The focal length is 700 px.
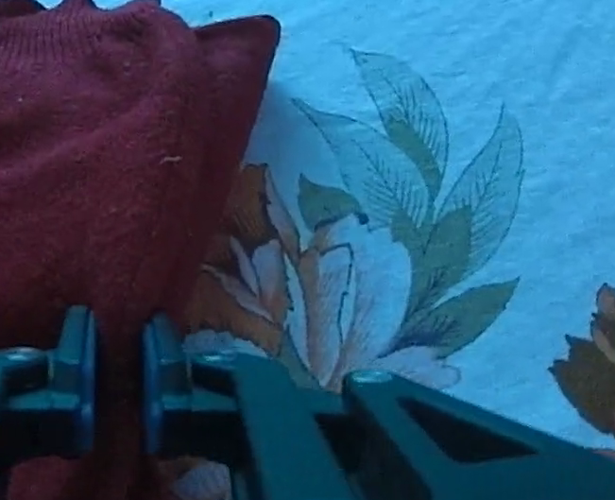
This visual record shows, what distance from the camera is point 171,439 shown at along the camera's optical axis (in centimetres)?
9.7

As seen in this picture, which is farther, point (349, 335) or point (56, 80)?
point (56, 80)

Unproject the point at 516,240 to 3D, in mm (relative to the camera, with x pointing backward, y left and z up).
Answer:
(-202, -62, 1)

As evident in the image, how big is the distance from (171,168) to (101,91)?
75mm

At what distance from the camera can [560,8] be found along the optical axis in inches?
10.68

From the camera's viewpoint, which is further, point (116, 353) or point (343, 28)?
point (343, 28)

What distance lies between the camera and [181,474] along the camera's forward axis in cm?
14.5

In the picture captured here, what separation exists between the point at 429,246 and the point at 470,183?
0.093 feet

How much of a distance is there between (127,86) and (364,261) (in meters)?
0.10

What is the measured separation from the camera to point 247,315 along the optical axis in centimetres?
19.5

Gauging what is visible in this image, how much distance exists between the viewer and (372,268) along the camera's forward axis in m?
0.20

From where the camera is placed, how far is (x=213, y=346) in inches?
7.47

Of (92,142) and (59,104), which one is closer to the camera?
(92,142)

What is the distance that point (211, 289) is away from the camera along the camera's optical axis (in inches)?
7.94

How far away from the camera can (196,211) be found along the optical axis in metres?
0.17

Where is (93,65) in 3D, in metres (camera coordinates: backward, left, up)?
(-0.240, 0.077, 0.067)

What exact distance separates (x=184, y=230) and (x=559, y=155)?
12.9 centimetres

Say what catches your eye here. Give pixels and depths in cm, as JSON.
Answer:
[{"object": "bedsheet", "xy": [564, 84], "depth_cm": 24.2}]
